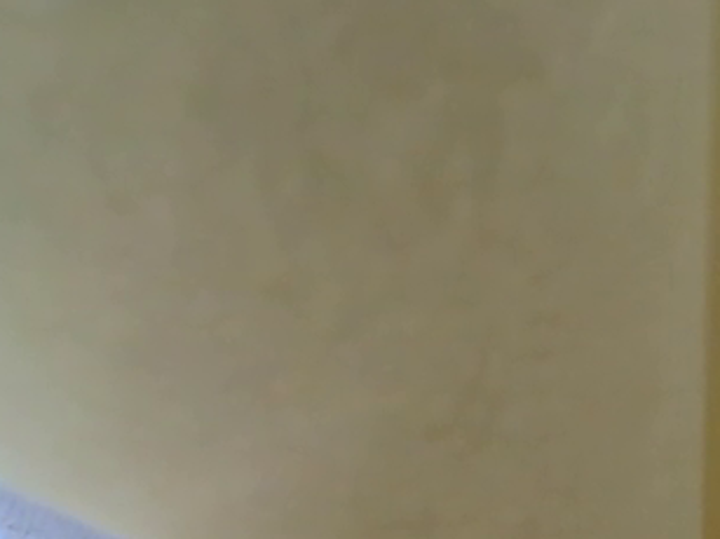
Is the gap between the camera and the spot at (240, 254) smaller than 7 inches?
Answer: yes
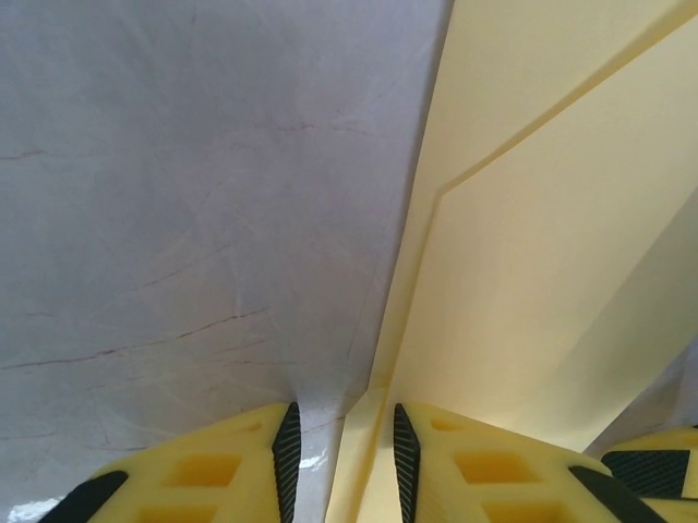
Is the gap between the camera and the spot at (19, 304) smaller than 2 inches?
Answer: no
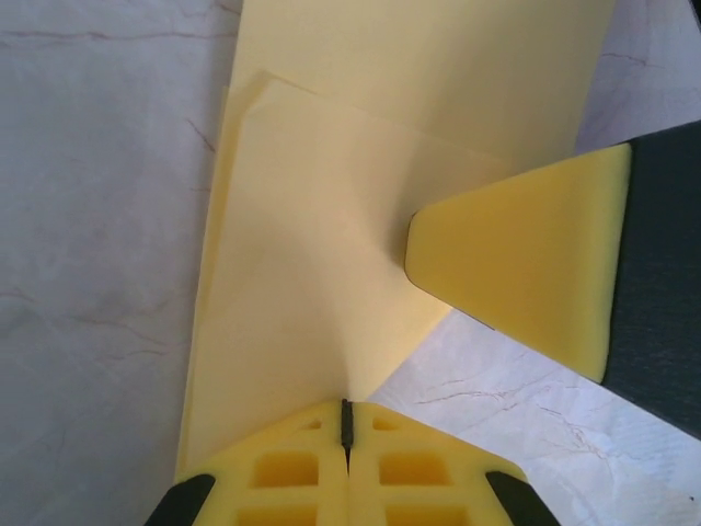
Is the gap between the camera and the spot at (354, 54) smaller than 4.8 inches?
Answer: yes
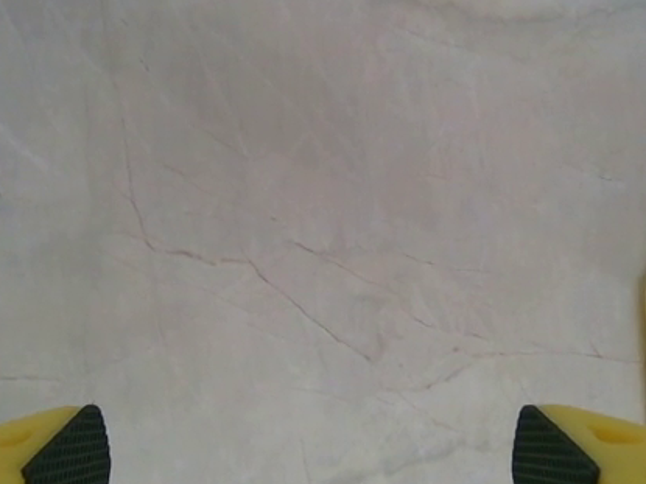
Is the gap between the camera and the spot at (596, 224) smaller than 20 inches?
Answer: yes
